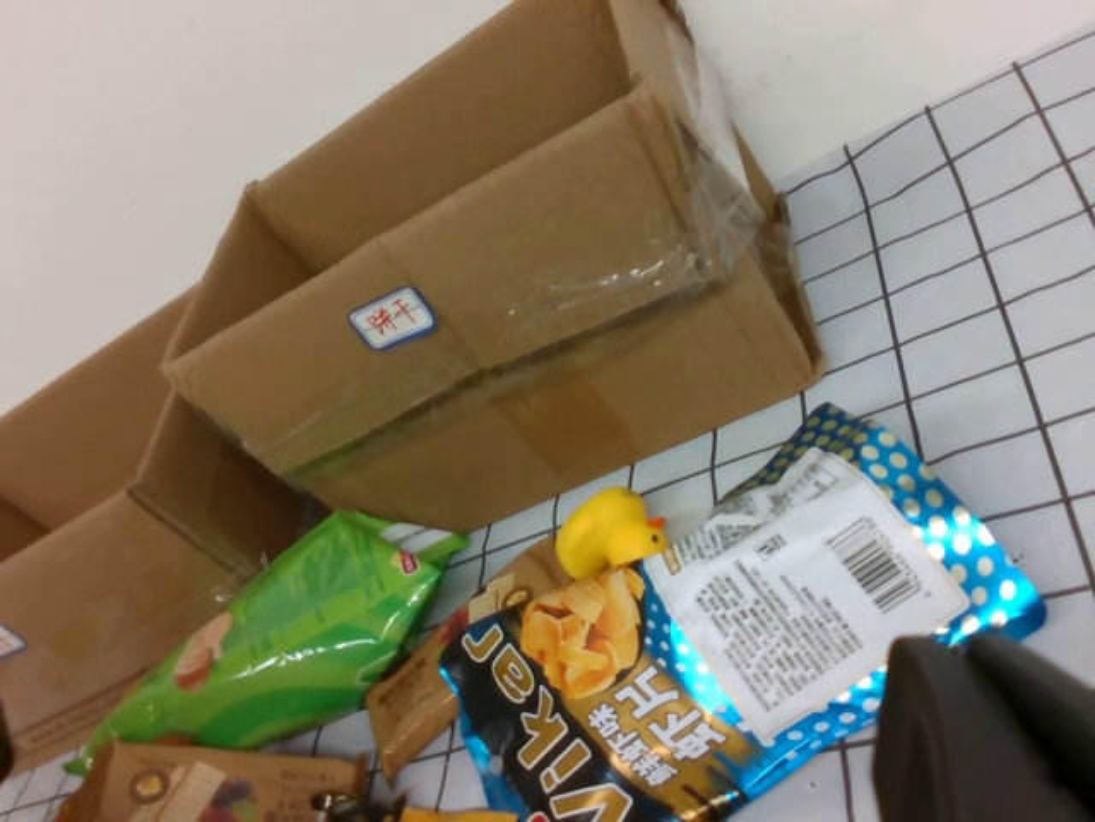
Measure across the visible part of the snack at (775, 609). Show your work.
Actual size ~ 22.2 cm
Opposite edges: (485, 784), (957, 500)
Apparent size = sqrt((957 - 485)**2 + (784 - 500)**2) = 551 px
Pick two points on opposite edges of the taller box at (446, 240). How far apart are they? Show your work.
Actual size ~ 24.4 cm
Opposite edges: (372, 106), (579, 482)
Apparent size = sqrt((579 - 372)**2 + (482 - 106)**2) = 429 px
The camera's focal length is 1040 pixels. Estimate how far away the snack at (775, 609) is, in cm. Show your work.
Depth = focal length * actual size / apparent size = 1040 * 22.2 / 551 = 41.9 cm
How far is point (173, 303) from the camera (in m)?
0.705
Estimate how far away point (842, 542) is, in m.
0.382
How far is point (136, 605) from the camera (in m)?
0.602
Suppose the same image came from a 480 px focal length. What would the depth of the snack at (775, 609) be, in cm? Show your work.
Depth = focal length * actual size / apparent size = 480 * 22.2 / 551 = 19.3 cm
